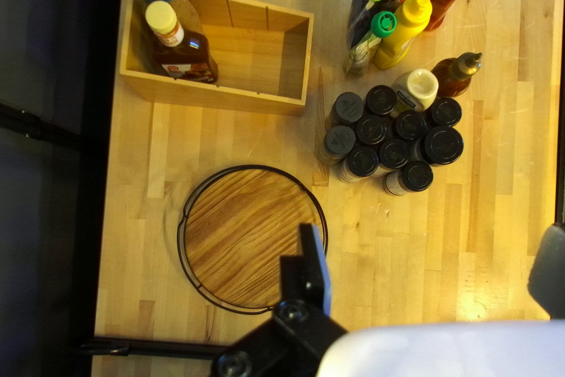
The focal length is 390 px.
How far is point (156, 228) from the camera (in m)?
0.675
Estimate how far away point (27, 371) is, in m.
0.721
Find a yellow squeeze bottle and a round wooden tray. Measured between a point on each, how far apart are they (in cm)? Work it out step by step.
Yellow squeeze bottle: at (389, 56), depth ≈ 62.9 cm
Round wooden tray: at (249, 205), depth ≈ 64.8 cm
Difference in the image plane ≈ 32.7 cm
Depth difference = 64.8 - 62.9 = 1.9 cm
Distance = √(difference in the image plane² + depth difference²) = √(32.7² + 1.9²) = 32.8 cm
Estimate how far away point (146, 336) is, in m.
0.671
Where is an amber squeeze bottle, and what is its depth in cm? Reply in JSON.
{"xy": [453, 70], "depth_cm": 53.6}
